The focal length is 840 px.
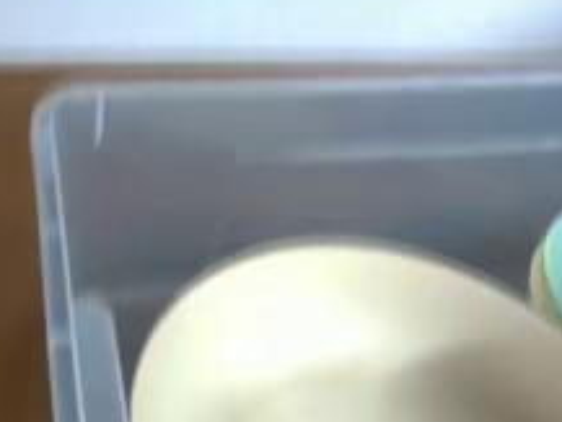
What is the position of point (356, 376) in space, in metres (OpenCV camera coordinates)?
(0.033, 0.079, 0.419)

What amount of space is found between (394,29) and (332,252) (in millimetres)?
281

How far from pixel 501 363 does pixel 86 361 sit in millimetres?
202

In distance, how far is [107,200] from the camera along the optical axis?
40.9 centimetres

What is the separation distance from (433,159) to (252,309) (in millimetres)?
124

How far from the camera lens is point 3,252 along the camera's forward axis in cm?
46.4

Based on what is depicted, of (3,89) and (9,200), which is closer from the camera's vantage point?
(9,200)

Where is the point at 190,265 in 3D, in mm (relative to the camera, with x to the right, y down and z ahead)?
(-50, 30, 460)

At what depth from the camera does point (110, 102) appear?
0.367 meters

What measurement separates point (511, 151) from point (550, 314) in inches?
3.36

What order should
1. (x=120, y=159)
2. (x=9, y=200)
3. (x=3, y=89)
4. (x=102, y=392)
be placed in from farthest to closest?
(x=3, y=89) → (x=9, y=200) → (x=120, y=159) → (x=102, y=392)

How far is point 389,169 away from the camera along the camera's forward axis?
44.8 centimetres

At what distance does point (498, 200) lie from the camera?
484 millimetres

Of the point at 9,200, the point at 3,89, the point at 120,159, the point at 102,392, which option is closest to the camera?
the point at 102,392

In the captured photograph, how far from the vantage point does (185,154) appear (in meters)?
0.403

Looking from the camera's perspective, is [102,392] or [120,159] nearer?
[102,392]

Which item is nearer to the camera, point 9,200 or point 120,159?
point 120,159

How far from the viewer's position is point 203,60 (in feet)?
2.048

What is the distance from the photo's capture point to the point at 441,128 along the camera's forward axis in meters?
0.436

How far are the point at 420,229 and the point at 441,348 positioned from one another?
0.084 m

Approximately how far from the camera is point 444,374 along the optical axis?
42.0cm

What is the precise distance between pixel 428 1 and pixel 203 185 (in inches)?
11.25

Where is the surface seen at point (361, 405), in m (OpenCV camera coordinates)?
(0.035, 0.091, 0.411)
